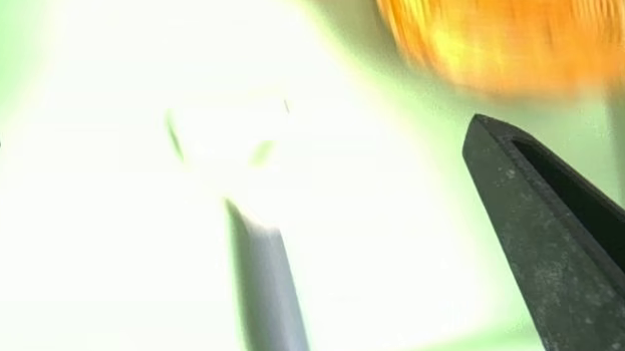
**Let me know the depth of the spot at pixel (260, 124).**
0.34 metres.

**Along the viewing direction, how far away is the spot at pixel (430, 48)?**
Roughly 0.35 metres from the viewpoint.

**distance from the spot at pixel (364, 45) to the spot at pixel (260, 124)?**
They're about 0.08 metres apart.

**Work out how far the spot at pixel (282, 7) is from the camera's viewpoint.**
Approximately 0.35 metres.

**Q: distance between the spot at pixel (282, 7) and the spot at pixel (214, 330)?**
Best guess: 0.17 metres.

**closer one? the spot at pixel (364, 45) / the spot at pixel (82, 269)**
The spot at pixel (82, 269) is the nearer one.

